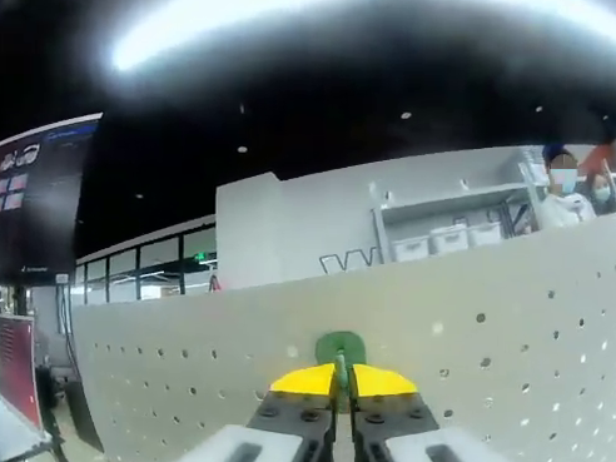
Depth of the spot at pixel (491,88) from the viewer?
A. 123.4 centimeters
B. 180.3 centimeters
B.

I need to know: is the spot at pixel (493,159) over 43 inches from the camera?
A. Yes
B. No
A.

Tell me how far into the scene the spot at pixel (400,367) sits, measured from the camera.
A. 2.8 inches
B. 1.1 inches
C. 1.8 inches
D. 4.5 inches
D.

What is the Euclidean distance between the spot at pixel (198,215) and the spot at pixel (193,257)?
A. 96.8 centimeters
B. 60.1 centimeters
B.

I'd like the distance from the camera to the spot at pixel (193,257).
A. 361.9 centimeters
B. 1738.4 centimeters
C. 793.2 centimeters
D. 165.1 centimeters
A.

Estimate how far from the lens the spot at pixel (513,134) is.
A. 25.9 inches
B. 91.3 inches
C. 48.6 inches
B.

